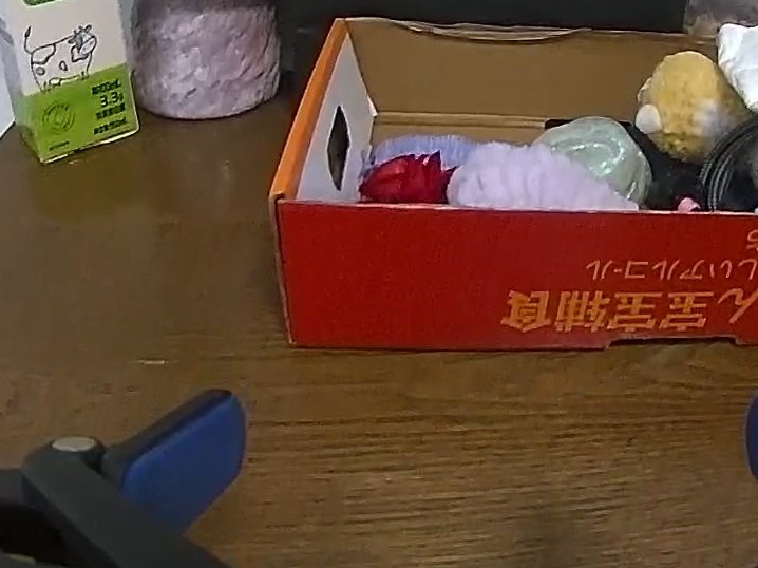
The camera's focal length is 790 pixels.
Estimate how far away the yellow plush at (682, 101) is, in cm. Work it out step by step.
Physical size ≈ 4.9 cm
Opposite edges: (654, 70), (718, 141)
Size in pixels = √((718 - 654)² + (141 - 70)²) = 96 px
Distance from the camera = focal length × physical size / size in pixels = 790 × 4.9 / 96 = 40.3 cm
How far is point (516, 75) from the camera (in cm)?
49.2
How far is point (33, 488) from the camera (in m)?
0.078
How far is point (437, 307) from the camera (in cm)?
30.2
